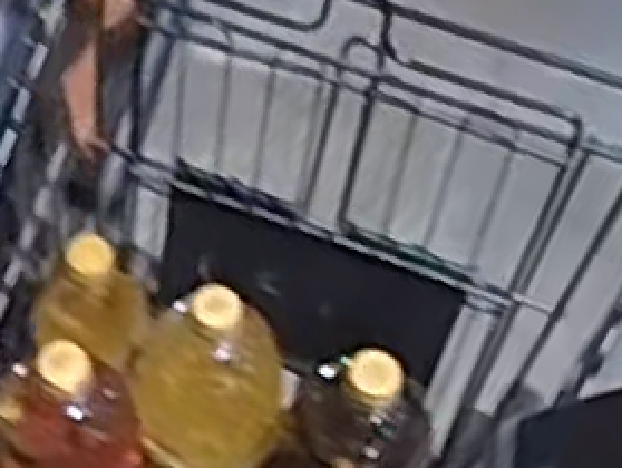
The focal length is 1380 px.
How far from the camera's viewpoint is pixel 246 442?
98.6cm

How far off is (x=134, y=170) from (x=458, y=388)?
10.74 inches

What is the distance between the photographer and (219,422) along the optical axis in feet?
3.220

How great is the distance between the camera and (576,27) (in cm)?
174.9

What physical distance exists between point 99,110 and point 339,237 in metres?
0.189

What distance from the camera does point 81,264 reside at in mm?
946

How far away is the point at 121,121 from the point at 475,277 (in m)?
0.263

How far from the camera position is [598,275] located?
0.913 metres

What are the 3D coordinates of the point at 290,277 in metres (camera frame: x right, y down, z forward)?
(-0.015, 0.031, 1.000)

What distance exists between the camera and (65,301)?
1.065 m

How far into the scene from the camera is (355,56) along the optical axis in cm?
85.8

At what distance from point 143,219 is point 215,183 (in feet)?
0.227

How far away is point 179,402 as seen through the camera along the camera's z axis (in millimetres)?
975

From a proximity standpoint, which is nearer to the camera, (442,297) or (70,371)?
(70,371)

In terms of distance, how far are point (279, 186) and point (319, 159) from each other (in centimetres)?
3.9

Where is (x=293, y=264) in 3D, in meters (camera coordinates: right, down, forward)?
(-0.013, 0.021, 0.988)

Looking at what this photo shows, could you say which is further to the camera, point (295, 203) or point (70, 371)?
point (295, 203)

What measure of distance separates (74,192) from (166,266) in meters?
0.087

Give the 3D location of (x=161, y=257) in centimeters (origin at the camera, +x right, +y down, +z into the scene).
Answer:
(-11.0, 1.7, 101.6)

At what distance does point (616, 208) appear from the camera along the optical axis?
87.6 centimetres
